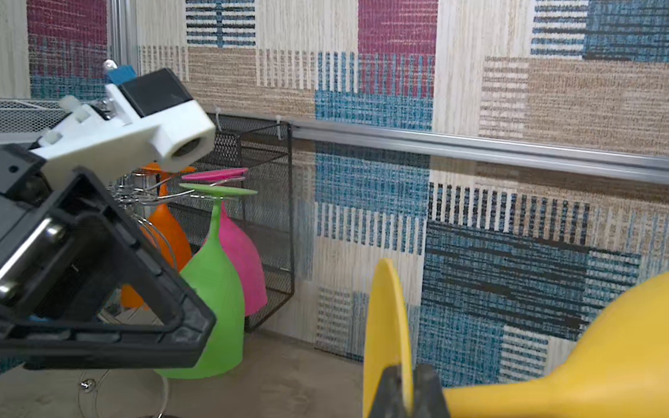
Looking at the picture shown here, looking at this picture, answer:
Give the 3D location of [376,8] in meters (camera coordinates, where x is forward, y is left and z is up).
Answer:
(0.620, -0.068, 0.300)

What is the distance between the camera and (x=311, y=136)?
0.688 metres

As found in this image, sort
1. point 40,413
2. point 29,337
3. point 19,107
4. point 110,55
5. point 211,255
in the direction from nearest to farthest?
point 29,337 < point 211,255 < point 40,413 < point 19,107 < point 110,55

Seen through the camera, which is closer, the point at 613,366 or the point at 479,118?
the point at 613,366

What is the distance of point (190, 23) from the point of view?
0.805 meters

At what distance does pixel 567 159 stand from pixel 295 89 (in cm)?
46.4

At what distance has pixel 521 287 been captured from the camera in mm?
622

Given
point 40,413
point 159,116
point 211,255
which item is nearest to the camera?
point 159,116

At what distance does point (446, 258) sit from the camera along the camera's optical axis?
673mm

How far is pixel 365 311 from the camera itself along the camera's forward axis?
763 millimetres

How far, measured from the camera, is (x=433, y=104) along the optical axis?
0.618 meters

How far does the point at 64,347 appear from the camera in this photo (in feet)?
0.560

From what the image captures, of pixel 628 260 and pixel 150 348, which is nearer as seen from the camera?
pixel 150 348

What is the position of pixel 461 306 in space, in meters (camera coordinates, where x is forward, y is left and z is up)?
(0.676, -0.216, -0.152)

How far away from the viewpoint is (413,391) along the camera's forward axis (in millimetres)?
89

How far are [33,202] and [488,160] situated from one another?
19.30 inches

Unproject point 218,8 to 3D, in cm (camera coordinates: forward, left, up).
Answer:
(76.6, 20.7, 34.8)

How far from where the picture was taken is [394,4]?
60.5cm

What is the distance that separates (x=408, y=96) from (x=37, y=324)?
21.88 inches

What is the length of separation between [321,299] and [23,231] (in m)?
0.659

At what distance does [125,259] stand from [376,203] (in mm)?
550

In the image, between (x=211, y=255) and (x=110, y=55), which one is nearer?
(x=211, y=255)

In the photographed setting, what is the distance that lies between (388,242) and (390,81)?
0.258 m
